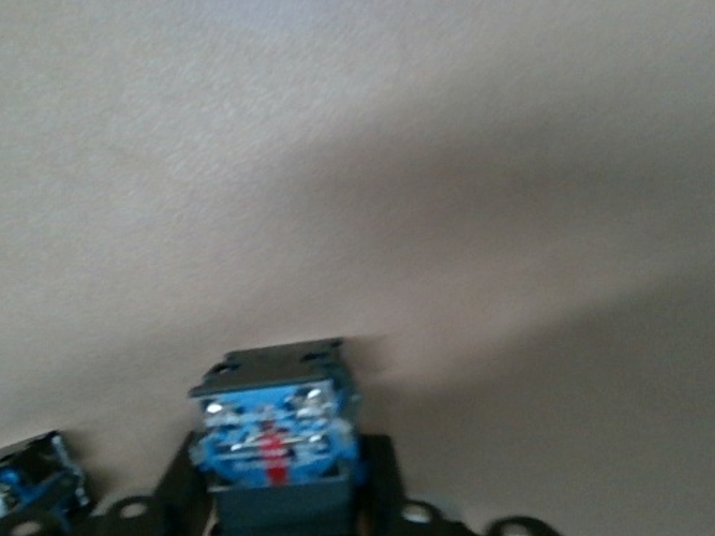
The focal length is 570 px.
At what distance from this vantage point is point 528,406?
14.9 centimetres

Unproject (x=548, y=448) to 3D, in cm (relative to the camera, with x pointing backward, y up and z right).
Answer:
(-15.1, -4.7, 5.0)

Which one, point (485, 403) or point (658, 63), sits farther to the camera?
point (485, 403)

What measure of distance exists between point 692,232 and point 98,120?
5.86 inches

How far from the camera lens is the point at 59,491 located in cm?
14.9

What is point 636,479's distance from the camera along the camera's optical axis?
151mm

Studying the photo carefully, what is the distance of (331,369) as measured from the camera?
13.1 cm

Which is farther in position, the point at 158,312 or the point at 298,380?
the point at 158,312

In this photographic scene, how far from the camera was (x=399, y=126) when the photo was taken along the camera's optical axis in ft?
0.447

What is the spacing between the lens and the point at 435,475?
0.156 metres

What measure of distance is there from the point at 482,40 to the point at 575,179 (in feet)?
0.128

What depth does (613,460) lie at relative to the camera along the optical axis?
150mm

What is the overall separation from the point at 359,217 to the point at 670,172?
0.240ft

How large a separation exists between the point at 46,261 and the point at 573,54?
14.5cm

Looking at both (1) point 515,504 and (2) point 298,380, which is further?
(1) point 515,504

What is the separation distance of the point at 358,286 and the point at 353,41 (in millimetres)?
60

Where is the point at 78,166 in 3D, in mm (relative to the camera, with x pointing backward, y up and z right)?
(-146, 27, -74)

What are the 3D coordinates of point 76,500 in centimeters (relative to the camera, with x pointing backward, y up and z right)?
(-15.8, -6.6, -8.0)

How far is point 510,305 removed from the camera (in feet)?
0.472

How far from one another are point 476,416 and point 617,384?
0.036 metres

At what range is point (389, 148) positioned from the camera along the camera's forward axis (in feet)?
0.452
